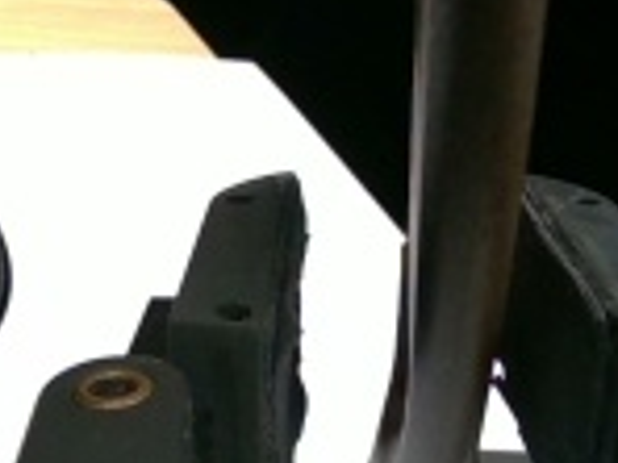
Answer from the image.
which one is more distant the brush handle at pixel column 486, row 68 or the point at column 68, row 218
The point at column 68, row 218.
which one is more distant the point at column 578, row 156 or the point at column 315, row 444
The point at column 578, row 156.
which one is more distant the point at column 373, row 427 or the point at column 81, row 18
The point at column 81, row 18.
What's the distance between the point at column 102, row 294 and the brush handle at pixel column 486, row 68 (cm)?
Around 34.5 cm.
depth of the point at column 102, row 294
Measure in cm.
Around 39.2 cm.
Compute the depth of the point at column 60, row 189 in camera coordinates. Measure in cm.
Around 42.3 cm.
